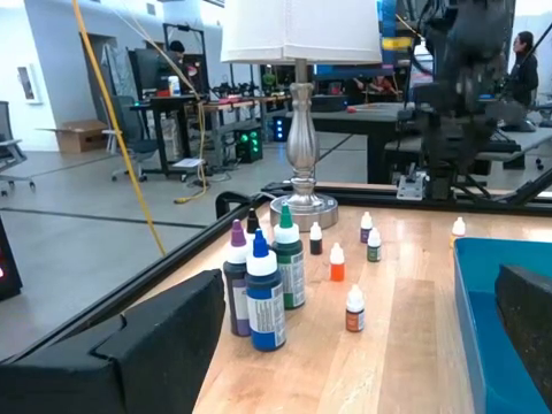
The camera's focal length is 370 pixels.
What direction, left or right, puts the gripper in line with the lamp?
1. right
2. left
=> 2
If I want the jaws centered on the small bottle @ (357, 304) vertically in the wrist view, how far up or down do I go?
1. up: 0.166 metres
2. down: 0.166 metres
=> 2
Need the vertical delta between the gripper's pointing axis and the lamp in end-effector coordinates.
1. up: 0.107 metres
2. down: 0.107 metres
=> 1
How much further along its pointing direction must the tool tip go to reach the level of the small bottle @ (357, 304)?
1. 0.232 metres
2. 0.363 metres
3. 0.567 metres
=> 1
